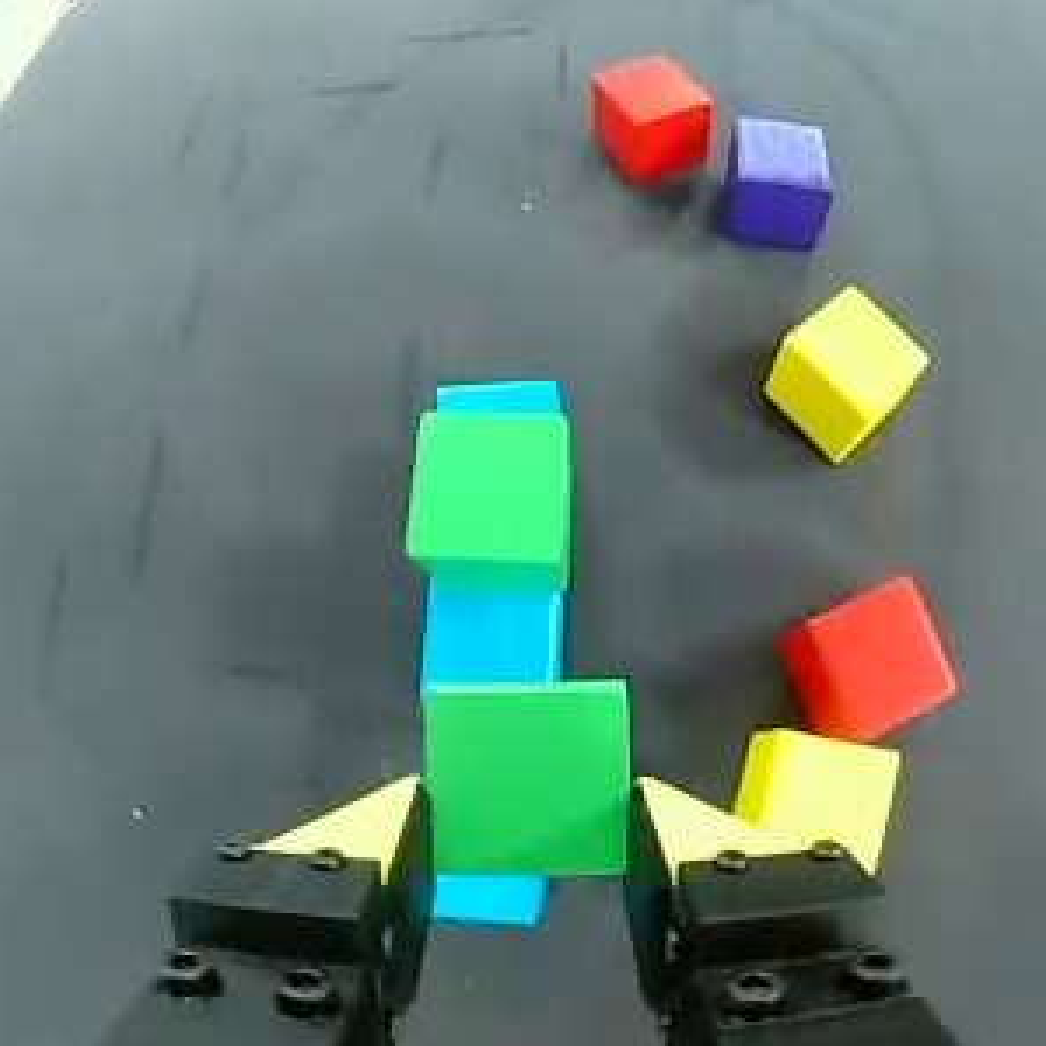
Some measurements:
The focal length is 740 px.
If the blue cubes located at [495, 638] were perfectly sharp in this shot, would any blur on the green cube located at [529, 767] come from it being behind the focus or in front of the focus? In front of the focus
First claim: the green cube located at [529, 767] is not nearer the camera than the blue cubes located at [495, 638]. Second claim: the blue cubes located at [495, 638] is not nearer the camera than the green cube located at [529, 767]. Which is accurate, the second claim or the first claim? The second claim
